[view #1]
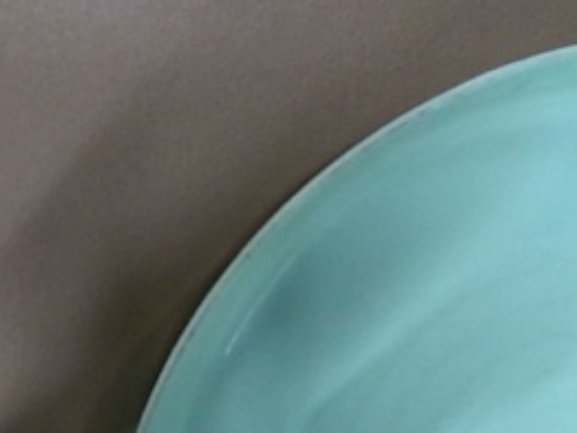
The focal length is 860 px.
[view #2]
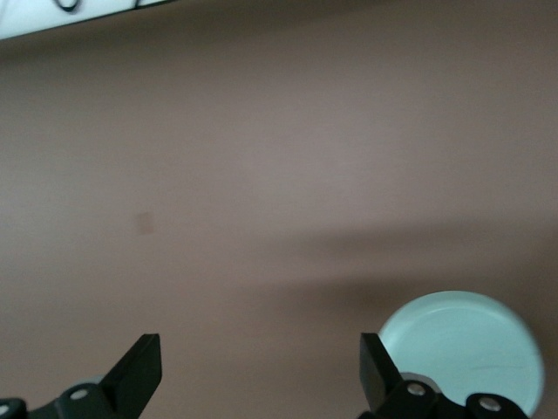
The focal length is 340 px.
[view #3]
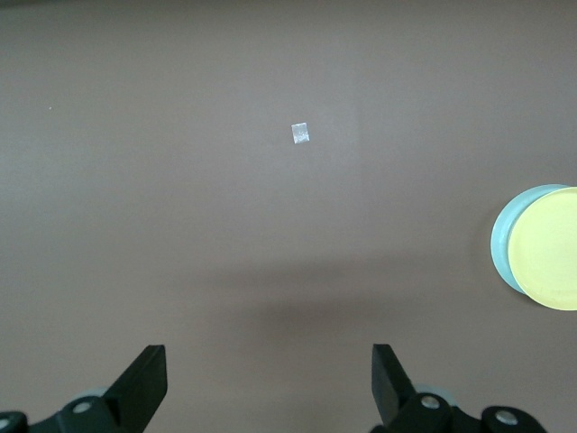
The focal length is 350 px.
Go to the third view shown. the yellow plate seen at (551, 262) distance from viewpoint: 19.5 inches.
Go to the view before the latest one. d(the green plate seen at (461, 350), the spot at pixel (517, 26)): 13.8 inches.
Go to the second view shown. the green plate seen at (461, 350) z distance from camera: 14.7 inches.
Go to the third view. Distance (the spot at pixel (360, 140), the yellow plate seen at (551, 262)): 12.9 inches.
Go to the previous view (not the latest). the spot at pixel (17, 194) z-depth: 19.4 inches.
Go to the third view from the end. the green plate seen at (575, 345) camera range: 6.6 inches.
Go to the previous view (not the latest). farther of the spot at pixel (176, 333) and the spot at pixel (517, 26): The spot at pixel (176, 333).
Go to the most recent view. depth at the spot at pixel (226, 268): 23.2 inches.
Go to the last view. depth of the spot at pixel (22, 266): 24.2 inches.
